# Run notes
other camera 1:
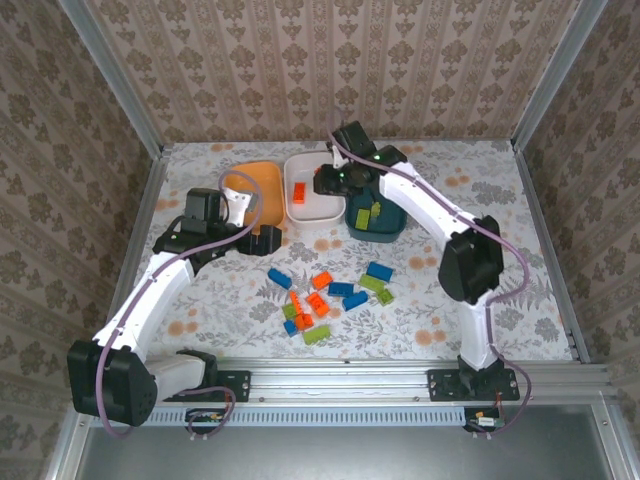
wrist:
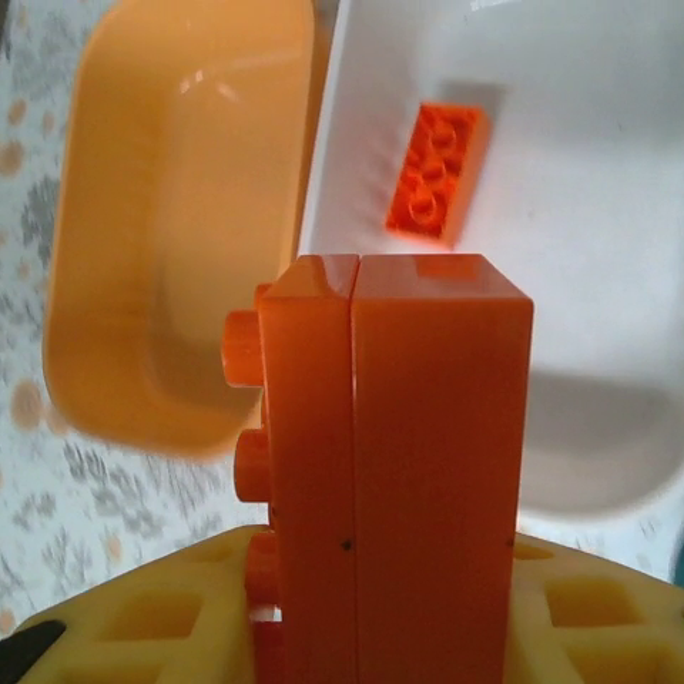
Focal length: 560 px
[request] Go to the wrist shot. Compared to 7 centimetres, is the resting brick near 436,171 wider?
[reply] no
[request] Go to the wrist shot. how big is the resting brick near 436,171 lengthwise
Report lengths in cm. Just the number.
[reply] 6.3
